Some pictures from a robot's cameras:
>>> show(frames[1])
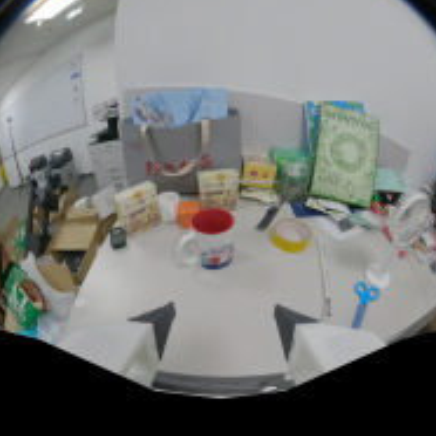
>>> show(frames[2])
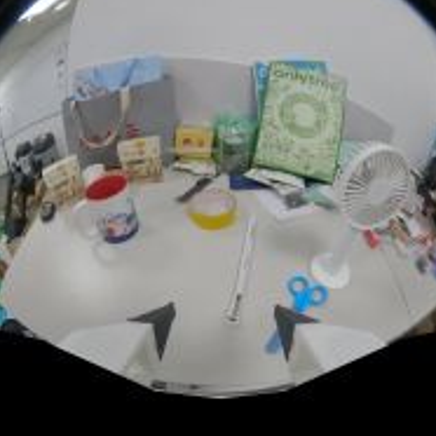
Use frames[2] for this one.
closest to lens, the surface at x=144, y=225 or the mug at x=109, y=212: The mug at x=109, y=212
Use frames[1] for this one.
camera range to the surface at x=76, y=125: 2288 millimeters
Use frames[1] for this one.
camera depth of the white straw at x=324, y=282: 344 millimeters
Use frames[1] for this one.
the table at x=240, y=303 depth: 331 millimeters
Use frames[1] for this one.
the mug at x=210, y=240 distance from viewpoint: 346 millimeters
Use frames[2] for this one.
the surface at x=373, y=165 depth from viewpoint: 161 millimeters
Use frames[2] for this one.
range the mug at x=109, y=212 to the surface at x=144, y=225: 89 millimeters
